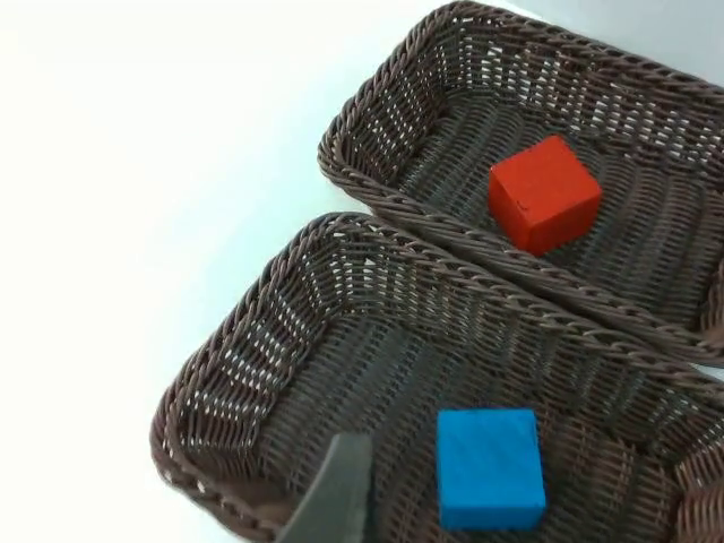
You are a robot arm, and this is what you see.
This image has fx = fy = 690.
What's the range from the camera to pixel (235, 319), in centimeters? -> 39.5 centimeters
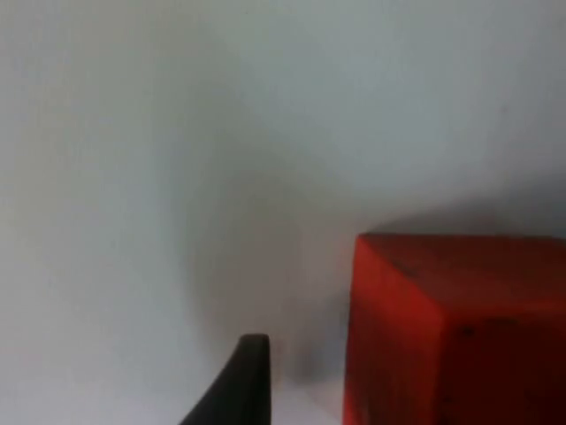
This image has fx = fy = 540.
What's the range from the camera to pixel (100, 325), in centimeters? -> 12.4 centimeters
